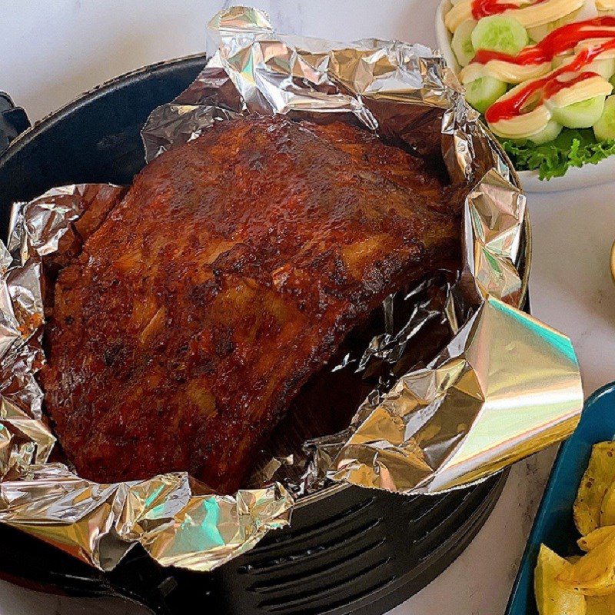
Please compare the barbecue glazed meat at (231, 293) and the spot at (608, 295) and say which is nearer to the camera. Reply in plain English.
Of the barbecue glazed meat at (231, 293) and the spot at (608, 295), nearest the camera position is the barbecue glazed meat at (231, 293).
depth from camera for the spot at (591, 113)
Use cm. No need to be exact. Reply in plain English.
From the viewpoint of this photo, the spot at (591, 113) is 67 cm away.
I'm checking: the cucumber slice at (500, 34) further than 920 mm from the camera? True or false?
false
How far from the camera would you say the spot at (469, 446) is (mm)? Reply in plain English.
Relative to the camera, the spot at (469, 446) sits at a depth of 447 mm.
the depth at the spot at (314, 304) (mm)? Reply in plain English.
In this image, the depth of the spot at (314, 304) is roughly 493 mm.
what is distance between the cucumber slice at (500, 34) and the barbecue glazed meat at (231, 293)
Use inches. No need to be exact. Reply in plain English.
Straight-line distance, the cucumber slice at (500, 34) to the barbecue glazed meat at (231, 293): 12 in.
